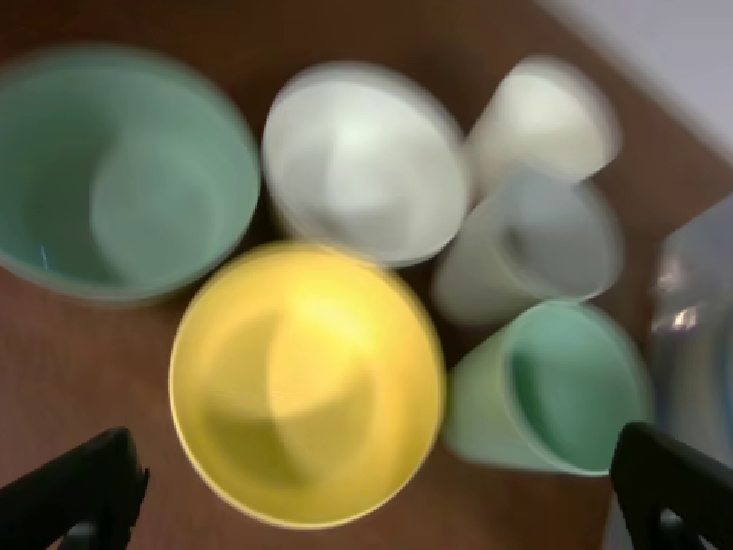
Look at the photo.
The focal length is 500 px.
[request] If the image centre were the origin and the x-axis pointed right, would the mint cup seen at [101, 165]'s x value be negative or positive?
1) negative
2) positive
[reply] 1
[request] Does the mint cup appear somewhere other than left of the photo's centre?
1) no
2) yes
[reply] 1
